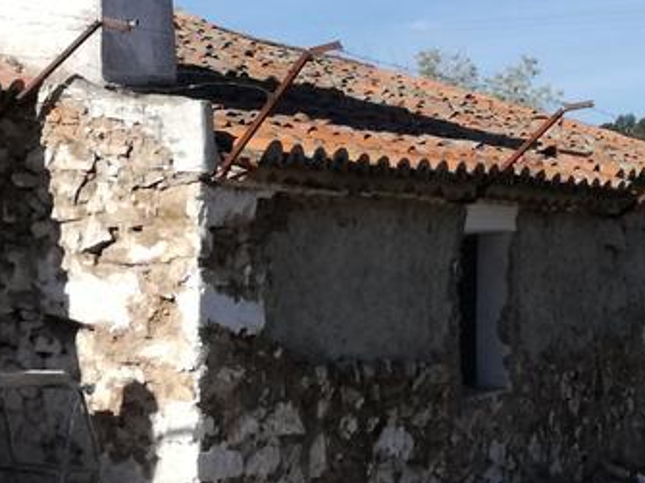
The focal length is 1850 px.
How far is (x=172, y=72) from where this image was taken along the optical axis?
1077cm

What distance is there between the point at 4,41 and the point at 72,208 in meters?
1.16

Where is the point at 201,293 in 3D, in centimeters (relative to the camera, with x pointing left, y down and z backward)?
(63, 27, -967)

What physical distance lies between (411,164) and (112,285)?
217cm

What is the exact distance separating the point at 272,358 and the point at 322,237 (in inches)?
34.2

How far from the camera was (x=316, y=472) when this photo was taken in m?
10.9

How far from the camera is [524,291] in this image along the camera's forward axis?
13305mm

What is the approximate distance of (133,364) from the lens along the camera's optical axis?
9.89 meters

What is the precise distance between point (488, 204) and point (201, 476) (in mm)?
3779

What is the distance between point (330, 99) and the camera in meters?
13.5

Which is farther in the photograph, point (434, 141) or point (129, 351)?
point (434, 141)

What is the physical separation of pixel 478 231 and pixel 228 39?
10.3ft

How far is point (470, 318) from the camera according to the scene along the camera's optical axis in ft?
43.5

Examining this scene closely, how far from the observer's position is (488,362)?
13.2 m

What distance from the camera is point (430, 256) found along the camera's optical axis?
39.5ft

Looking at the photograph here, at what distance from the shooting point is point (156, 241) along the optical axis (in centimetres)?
980

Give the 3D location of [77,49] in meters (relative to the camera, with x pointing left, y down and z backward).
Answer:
(1.33, -1.06, -10.13)

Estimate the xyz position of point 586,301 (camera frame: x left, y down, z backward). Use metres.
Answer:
(-1.90, 0.44, -14.25)

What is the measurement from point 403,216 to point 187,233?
235 centimetres
